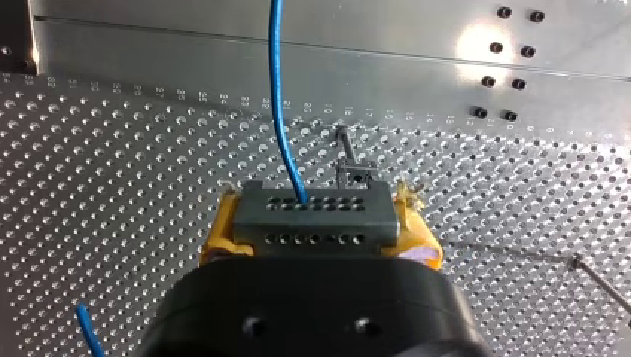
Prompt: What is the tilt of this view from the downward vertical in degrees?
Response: ~21°

